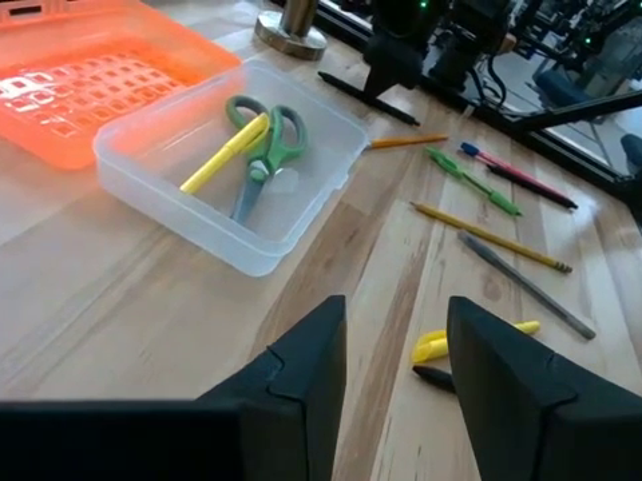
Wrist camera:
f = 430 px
further back: the point at (x=452, y=124) or the point at (x=158, y=376): point at (x=452, y=124)
depth of the point at (x=383, y=146) (inches): 18.8
the point at (x=169, y=167) to the point at (x=341, y=326) depth separation (inches): 9.2
camera-to-point at (x=496, y=193) distance (inches): 19.3
the point at (x=532, y=299) distance from lens (inches): 14.9
